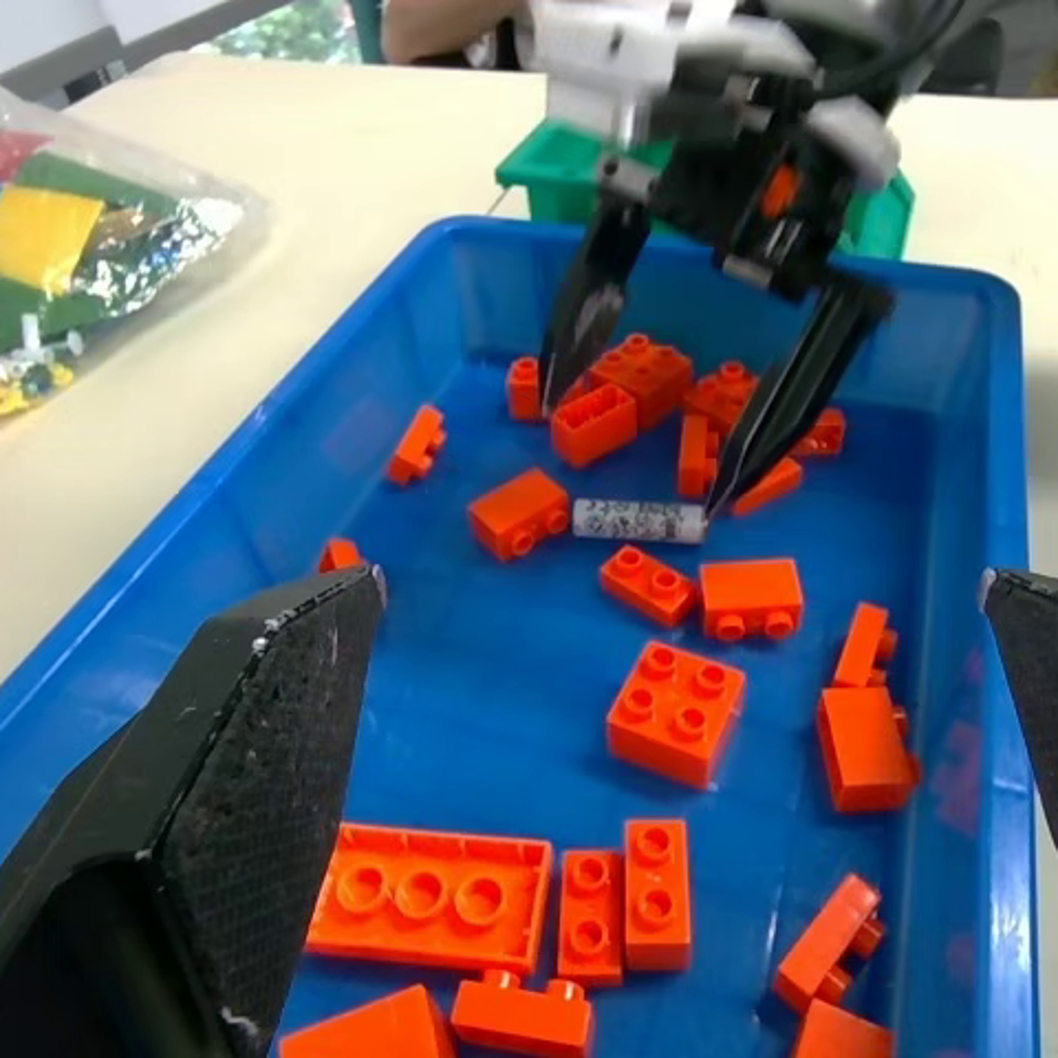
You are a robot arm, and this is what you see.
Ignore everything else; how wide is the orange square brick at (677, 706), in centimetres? around 3.1 centimetres
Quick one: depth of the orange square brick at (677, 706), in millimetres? around 241 millimetres
